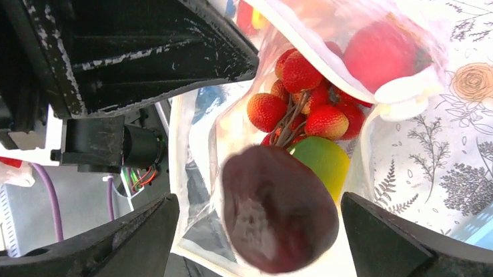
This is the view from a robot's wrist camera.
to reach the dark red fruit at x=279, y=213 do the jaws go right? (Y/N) Y
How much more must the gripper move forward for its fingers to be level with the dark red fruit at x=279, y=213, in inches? 0.4 in
